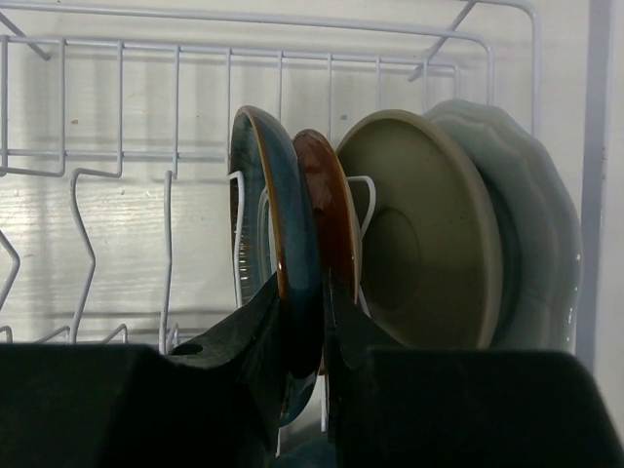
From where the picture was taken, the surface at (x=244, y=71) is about 24.3 centimeters away.
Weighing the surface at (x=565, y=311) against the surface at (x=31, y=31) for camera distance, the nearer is the surface at (x=565, y=311).
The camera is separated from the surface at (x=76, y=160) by 23.5 centimeters.
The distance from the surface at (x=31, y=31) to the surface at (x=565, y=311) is 31.1 centimeters.
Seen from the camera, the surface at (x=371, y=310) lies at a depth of 19.7 centimeters.
